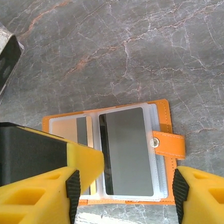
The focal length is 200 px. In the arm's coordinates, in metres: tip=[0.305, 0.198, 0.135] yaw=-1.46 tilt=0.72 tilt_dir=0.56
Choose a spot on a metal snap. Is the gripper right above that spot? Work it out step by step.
Metal snap: at (155, 142)
Spot straight below the gripper: (163, 156)
Gap right in the picture ≈ -0.008 m
Gap up in the picture ≈ 0.013 m
Picture right, in the arm's axes = (cos(yaw), sin(yaw)) = (cos(-1.46), sin(-1.46)) = (0.111, -0.994)
Picture up, in the arm's axes = (-sin(yaw), cos(yaw)) = (0.994, 0.111)
Move = gap right × picture right + gap up × picture up = -0.008 × (0.111, -0.994) + 0.013 × (0.994, 0.111) = (0.012, 0.009) m
New position = tip + move = (0.305, 0.198) + (0.012, 0.009) = (0.317, 0.207) m
Distance to move = √(0.012² + 0.009²) = 0.015 m
Lined up (within 0.02 m)? 0.015 < 0.02, so yes
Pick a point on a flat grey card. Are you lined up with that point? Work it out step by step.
Flat grey card: at (128, 150)
Spot straight below the gripper: (163, 156)
Gap right in the picture ≈ -0.037 m
Gap up in the picture ≈ 0.004 m
Picture right, in the arm's axes = (cos(yaw), sin(yaw)) = (cos(-1.46), sin(-1.46)) = (0.111, -0.994)
Picture up, in the arm's axes = (-sin(yaw), cos(yaw)) = (0.994, 0.111)
Move = gap right × picture right + gap up × picture up = -0.037 × (0.111, -0.994) + 0.004 × (0.994, 0.111) = (0.000, 0.037) m
New position = tip + move = (0.305, 0.198) + (0.000, 0.037) = (0.305, 0.235) m
Distance to move = √(0.000² + 0.037²) = 0.037 m
Lined up (within 0.02 m)? 0.037 ≥ 0.02, so no
